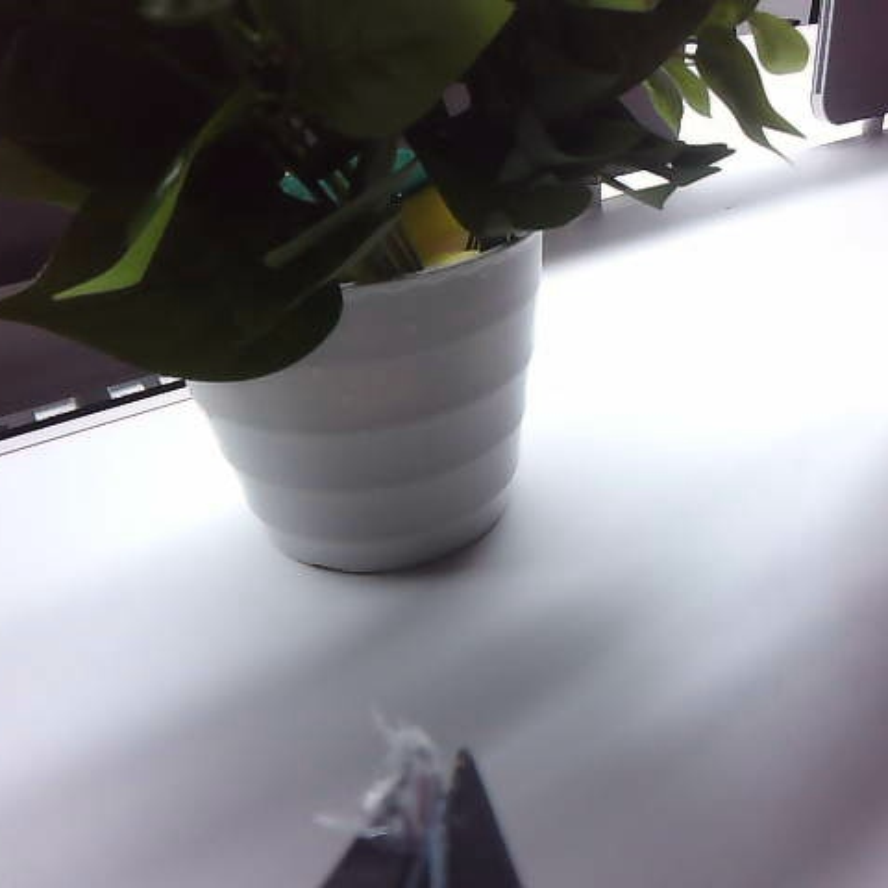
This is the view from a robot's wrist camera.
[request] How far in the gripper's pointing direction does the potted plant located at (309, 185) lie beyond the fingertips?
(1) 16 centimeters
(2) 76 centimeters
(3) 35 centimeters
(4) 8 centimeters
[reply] (1) 16 centimeters
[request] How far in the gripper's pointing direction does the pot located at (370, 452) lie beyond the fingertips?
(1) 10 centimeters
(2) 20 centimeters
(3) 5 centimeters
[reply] (2) 20 centimeters
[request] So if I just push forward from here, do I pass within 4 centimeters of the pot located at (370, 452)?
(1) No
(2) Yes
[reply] (1) No
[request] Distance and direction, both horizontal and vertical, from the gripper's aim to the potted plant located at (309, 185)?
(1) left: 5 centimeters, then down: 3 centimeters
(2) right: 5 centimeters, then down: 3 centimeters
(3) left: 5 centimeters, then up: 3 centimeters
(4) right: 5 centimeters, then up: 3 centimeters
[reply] (3) left: 5 centimeters, then up: 3 centimeters
